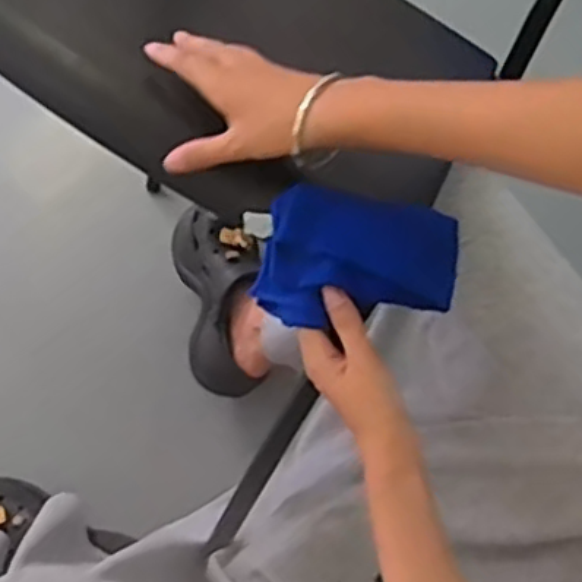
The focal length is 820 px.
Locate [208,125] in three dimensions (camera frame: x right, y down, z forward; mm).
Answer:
(-62, -124, 612)

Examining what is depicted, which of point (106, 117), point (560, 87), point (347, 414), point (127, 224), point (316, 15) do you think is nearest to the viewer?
point (560, 87)

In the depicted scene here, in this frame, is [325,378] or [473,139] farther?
[325,378]

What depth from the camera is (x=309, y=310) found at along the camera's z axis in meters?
0.562

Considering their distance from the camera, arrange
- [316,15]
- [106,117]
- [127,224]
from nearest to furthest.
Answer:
[106,117], [316,15], [127,224]

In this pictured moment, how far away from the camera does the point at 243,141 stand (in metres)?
0.543

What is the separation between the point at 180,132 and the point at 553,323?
31.6 centimetres

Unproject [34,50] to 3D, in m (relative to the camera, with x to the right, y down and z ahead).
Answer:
(-0.198, -0.185, 0.627)

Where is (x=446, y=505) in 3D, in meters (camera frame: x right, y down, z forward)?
(0.121, 0.167, 0.648)

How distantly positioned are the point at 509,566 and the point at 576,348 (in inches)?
6.64

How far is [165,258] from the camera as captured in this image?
1141 mm

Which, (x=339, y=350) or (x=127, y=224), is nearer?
(x=339, y=350)

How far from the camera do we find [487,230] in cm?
68.1

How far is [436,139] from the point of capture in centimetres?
47.5

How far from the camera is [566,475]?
595 millimetres

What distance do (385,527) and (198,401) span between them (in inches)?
27.65

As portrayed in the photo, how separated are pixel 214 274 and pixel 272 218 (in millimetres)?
532

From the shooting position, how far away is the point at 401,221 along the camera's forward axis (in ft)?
1.859

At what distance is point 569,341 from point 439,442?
0.420ft

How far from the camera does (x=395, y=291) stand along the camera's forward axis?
21.93 inches

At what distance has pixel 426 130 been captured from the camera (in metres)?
0.478

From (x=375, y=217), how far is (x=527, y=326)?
0.164 meters

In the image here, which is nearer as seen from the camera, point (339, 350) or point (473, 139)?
point (473, 139)
